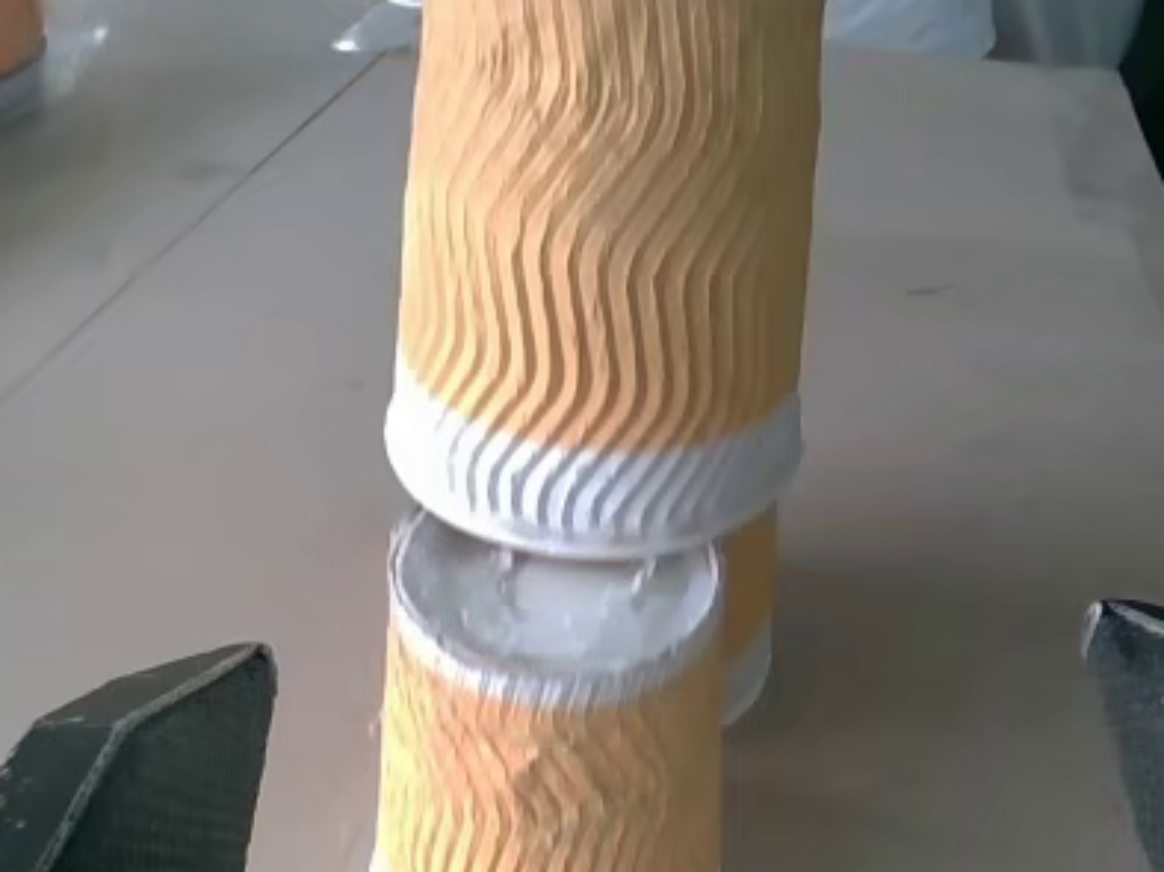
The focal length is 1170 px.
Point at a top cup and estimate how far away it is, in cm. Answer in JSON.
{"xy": [618, 51], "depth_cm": 13.7}
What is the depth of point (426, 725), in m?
0.174
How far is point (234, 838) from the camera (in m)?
0.088
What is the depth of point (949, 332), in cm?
40.3
